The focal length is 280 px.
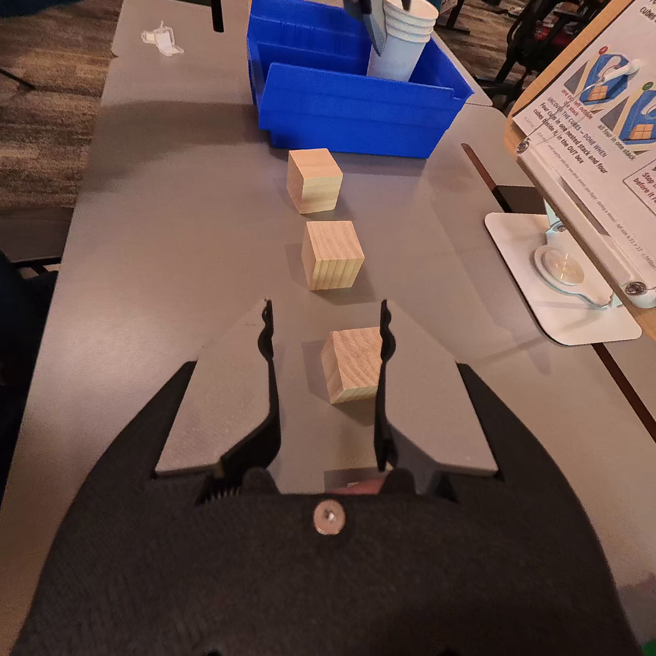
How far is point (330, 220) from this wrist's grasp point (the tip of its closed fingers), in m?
0.243

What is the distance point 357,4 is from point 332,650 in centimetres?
56.5

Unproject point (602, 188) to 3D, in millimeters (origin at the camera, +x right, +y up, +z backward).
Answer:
(262, 133, -262)

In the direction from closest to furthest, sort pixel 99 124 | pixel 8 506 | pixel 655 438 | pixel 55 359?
1. pixel 8 506
2. pixel 55 359
3. pixel 655 438
4. pixel 99 124

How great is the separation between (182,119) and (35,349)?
354 millimetres

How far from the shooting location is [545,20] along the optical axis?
208.5 centimetres

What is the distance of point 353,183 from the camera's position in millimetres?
404

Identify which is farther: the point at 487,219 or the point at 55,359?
the point at 487,219

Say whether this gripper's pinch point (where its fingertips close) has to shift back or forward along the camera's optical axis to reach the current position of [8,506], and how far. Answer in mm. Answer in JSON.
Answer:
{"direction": "forward", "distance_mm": 28}

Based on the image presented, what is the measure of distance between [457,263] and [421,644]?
1.282ft

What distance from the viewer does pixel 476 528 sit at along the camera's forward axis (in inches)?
1.90

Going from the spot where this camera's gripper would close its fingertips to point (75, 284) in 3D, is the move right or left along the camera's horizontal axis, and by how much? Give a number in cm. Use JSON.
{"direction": "left", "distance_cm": 23.4}

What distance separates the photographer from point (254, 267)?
0.996 ft

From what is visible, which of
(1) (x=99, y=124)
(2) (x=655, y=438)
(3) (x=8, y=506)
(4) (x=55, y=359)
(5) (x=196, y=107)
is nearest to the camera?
(3) (x=8, y=506)

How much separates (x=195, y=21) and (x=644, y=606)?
1.027 m

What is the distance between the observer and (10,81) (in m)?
1.475

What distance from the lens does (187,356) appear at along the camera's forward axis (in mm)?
247

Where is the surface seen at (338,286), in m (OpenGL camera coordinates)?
(0.012, 0.047, -0.309)

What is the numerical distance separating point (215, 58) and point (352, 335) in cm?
59.2

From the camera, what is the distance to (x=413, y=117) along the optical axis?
1.303 ft

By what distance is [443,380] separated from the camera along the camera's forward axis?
8.5cm

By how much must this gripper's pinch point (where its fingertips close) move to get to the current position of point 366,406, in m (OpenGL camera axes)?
(0.037, -0.088, -0.105)

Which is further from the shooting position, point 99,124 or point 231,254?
point 99,124

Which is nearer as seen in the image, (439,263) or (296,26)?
(439,263)

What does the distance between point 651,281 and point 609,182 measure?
0.102 meters

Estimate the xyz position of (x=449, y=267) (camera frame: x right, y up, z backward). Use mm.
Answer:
(160, 80, -363)

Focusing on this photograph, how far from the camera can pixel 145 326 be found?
9.89 inches
